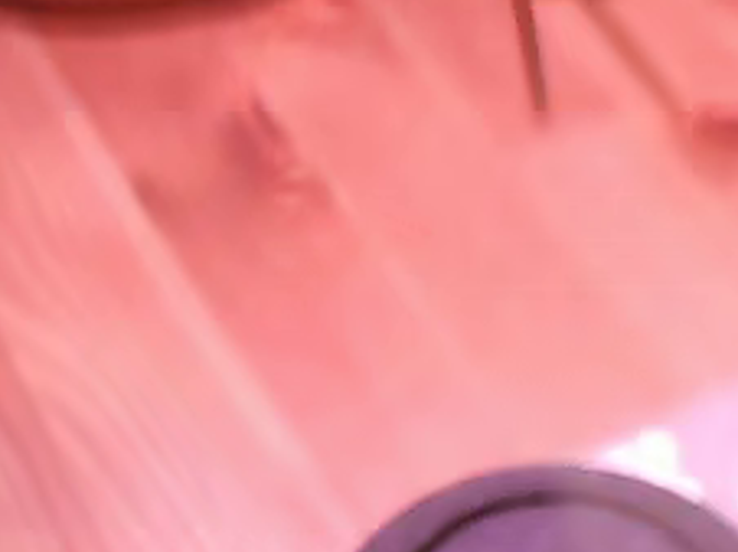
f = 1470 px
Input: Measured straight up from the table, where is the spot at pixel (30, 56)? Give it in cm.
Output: Approximately 0.0 centimetres.
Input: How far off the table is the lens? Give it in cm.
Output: Approximately 26.1 centimetres.
